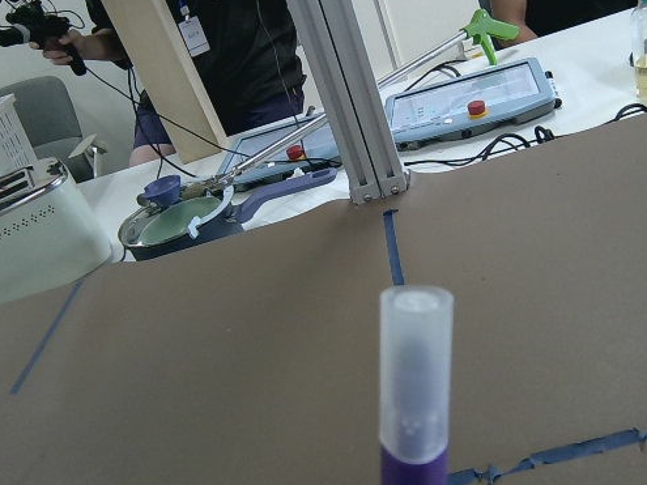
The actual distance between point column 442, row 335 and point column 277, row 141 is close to 873 millimetres.
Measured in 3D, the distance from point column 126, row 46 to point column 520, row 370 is 1070 millimetres.
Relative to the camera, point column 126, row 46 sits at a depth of 1217 millimetres.
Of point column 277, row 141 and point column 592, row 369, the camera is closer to point column 592, row 369.
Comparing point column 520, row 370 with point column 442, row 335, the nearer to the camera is point column 442, row 335.
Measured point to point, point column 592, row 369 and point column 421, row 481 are 316 millimetres apart.
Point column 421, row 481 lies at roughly 136 millimetres from the camera.
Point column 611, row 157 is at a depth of 611 millimetres.
